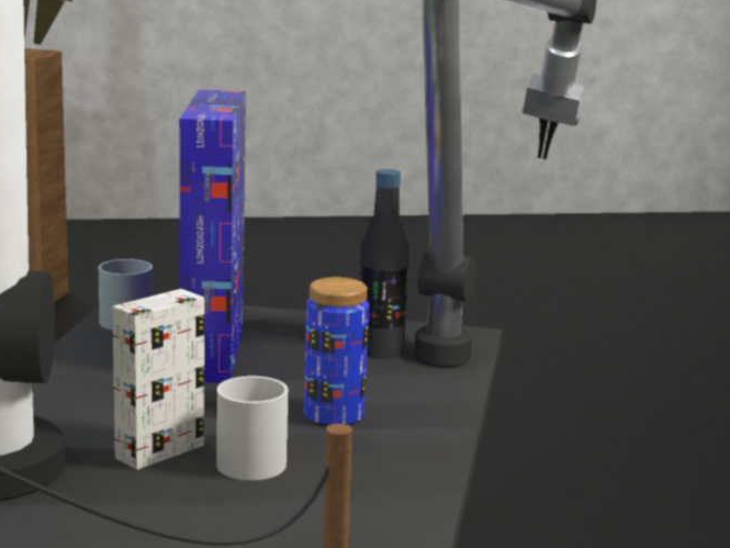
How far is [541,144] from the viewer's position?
6.666ft

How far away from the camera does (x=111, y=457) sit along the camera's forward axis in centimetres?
135.4

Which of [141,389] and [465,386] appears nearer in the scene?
[141,389]

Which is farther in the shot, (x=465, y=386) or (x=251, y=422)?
(x=465, y=386)

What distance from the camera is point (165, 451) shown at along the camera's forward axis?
1350 millimetres

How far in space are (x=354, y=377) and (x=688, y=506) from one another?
146.2 cm

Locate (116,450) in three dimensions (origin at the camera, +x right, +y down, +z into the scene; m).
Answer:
(-0.250, 0.178, 1.346)

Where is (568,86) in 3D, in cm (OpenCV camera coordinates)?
(29.5, -27.3, 192.4)

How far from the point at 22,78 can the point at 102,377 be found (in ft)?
1.478

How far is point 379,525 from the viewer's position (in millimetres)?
1235

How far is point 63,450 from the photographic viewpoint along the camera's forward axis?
1.309 metres

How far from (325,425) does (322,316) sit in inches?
4.93

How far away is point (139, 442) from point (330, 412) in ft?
0.714

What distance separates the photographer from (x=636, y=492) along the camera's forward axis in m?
2.732

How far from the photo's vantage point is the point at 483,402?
1.528 meters

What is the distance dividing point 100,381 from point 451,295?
427mm

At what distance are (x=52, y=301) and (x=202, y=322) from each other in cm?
14.8

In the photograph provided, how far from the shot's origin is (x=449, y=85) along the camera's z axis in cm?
147.4

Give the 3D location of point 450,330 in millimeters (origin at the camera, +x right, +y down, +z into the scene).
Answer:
(105, 69, 1627)

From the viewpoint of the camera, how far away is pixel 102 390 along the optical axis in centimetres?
152.1
